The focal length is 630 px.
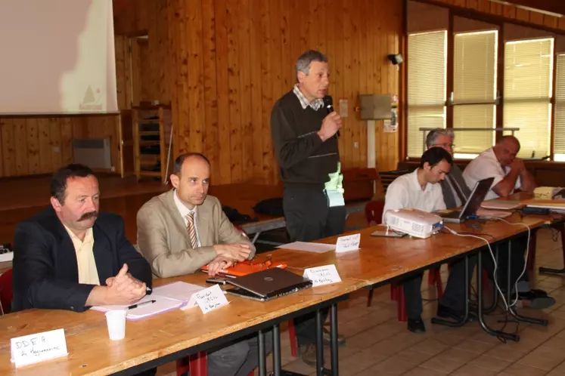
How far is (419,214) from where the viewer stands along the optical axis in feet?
10.9

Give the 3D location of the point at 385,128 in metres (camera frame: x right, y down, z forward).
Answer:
(1.74, -1.01, 10.73)

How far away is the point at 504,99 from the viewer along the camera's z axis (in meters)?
9.90

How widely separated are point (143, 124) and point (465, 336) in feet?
21.6

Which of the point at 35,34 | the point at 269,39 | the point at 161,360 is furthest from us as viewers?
the point at 269,39

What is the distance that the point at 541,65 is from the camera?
31.2ft

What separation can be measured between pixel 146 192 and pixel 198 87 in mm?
1453

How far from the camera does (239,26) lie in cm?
826

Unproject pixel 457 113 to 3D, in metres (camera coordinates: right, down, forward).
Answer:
(2.87, -1.23, 10.42)

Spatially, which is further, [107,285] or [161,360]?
[107,285]

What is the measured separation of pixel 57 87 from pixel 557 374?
190 inches

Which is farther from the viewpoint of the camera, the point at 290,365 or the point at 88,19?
the point at 88,19

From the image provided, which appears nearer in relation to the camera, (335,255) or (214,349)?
(214,349)

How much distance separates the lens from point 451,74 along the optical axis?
10.4m

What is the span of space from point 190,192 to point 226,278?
22.2 inches

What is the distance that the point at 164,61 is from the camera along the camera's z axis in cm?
895

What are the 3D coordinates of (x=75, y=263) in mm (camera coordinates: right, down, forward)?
(-742, 269, 2268)

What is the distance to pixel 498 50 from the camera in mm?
9906

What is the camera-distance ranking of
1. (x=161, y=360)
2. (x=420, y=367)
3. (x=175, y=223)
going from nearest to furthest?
(x=161, y=360) < (x=175, y=223) < (x=420, y=367)

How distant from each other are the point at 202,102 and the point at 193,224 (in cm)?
525

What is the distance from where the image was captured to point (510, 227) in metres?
3.48

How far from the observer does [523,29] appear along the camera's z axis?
963cm

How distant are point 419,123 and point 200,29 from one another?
4.61m
